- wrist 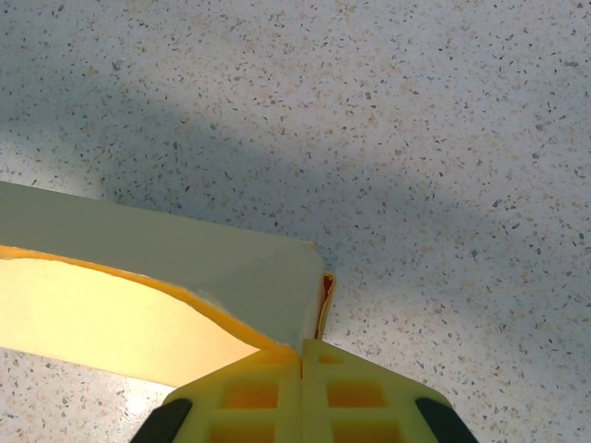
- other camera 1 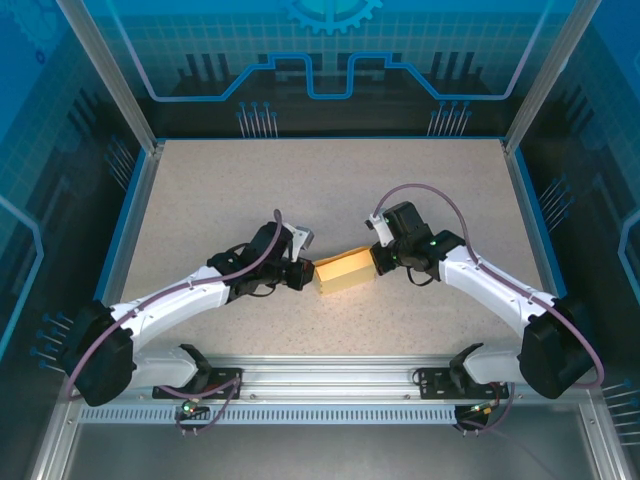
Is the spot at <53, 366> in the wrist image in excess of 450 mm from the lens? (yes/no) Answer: No.
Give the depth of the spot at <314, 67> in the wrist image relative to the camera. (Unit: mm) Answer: 227 mm.
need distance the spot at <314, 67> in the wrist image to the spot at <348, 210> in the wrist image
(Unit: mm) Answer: 94 mm.
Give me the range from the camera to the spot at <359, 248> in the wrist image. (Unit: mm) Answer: 208 mm.
